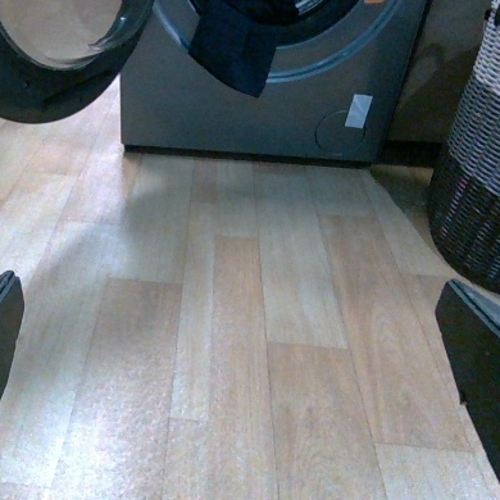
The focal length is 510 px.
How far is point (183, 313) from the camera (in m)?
0.821
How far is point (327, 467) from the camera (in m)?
0.611
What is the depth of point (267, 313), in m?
0.831
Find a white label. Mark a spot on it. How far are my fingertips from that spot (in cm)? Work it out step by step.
Where the fingertips would meet: at (229, 293), depth: about 10.2 cm
White label: at (355, 121), depth: about 114.5 cm
Ahead = object depth - fingertip depth = 114.5 - 10.2 = 104.3 cm
Right of the fingertips: about 38.9 cm
Down from the fingertips: about -19.5 cm
Total distance = sqrt(ahead^2 + right^2 + down^2) = sqrt(104.3^2 + 38.9^2 + (-19.5)^2) = 113.0 cm
